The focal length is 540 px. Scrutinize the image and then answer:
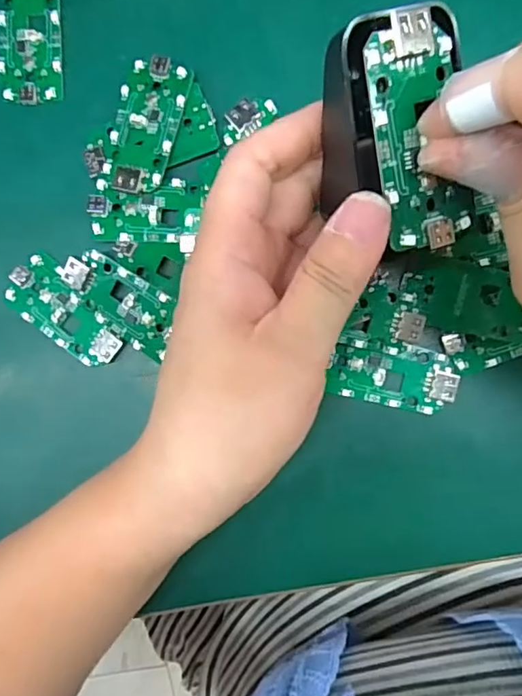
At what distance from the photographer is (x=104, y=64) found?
25.6 cm

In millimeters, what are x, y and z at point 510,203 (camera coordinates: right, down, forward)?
(70, -40, 151)

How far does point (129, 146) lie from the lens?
0.824ft

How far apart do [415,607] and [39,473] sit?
0.21m

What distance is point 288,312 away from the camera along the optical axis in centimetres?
15.0

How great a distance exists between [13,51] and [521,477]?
0.32 m

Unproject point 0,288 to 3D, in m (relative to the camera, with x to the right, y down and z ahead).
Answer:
(-0.128, -0.029, 0.264)

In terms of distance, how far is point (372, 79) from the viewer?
0.15 metres

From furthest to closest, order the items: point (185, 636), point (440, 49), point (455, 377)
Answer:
point (185, 636)
point (455, 377)
point (440, 49)

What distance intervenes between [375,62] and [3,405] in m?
0.23

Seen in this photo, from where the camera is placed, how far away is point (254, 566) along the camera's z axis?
267 mm

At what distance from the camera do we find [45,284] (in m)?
0.26

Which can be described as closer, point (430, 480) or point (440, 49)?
point (440, 49)

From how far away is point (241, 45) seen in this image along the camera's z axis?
25.1 cm

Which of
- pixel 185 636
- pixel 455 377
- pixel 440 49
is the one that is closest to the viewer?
pixel 440 49

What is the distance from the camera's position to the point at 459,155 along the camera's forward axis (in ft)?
0.48

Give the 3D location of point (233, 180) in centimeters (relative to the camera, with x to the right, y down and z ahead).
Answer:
(-0.8, -5.0, 16.1)

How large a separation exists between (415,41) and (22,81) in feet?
0.65

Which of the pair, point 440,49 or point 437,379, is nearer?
point 440,49

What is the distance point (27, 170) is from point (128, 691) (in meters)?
1.22

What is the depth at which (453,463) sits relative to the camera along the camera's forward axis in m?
0.26

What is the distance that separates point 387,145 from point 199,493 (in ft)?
0.37

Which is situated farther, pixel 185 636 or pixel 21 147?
pixel 185 636
